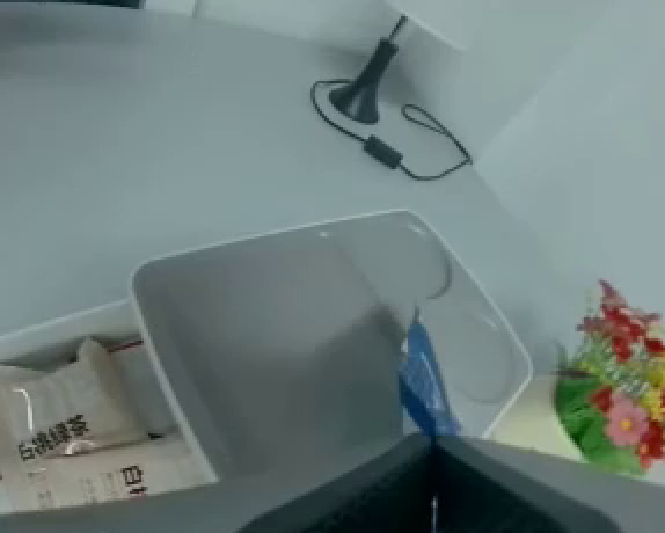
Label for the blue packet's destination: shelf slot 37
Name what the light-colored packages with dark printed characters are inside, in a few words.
The bin at the lower left
How far does the camera sit from the tray at <262, 253>?
24.0 cm
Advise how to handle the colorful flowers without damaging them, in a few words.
Gently, without crushing the petals
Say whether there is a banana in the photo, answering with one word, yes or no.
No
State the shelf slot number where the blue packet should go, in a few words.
Slot 37
